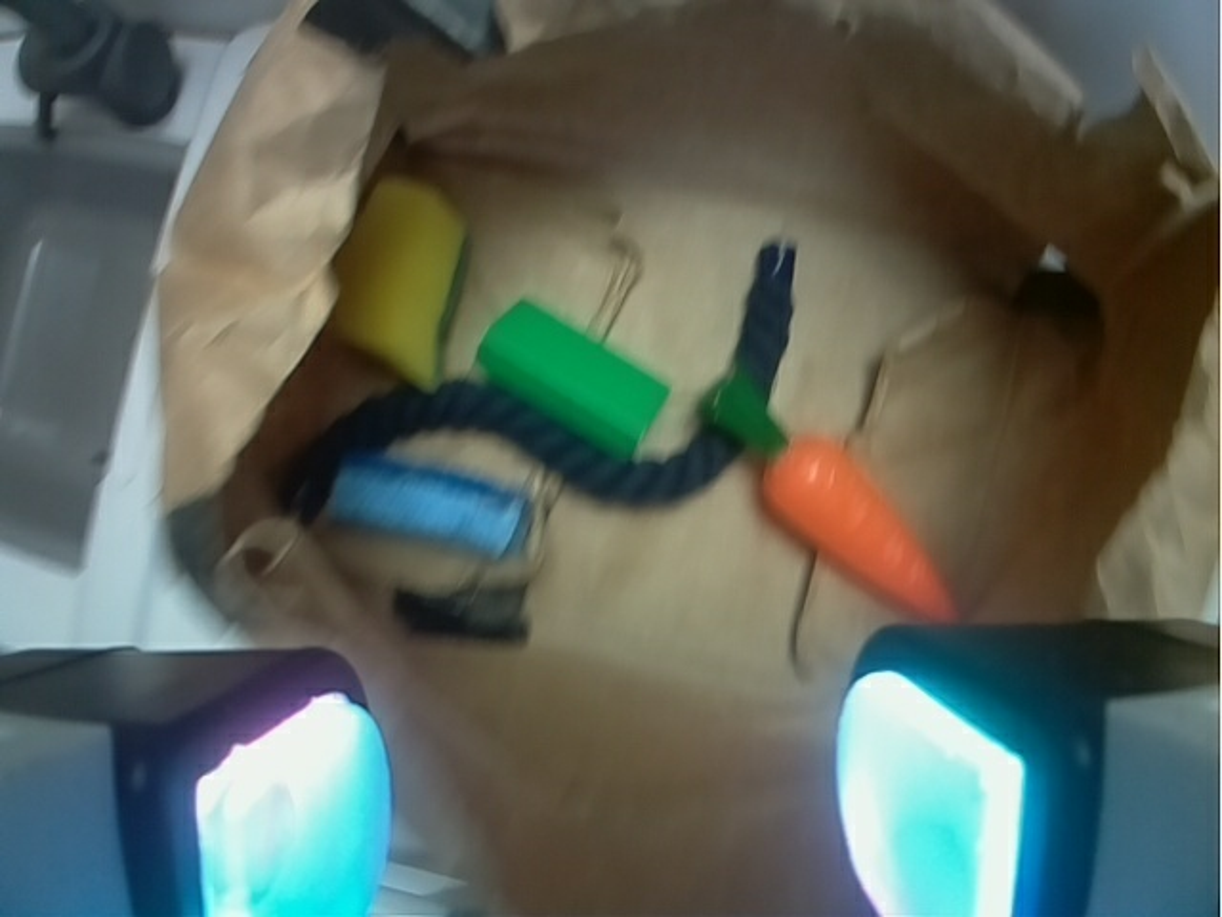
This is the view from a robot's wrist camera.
<question>Looking at this picture, how long is the green block at column 545, row 362? Use millimetres.</question>
<answer>60 millimeters.</answer>
<question>What depth does the camera see the carrot at? Use millimetres.</question>
<answer>201 millimeters.</answer>
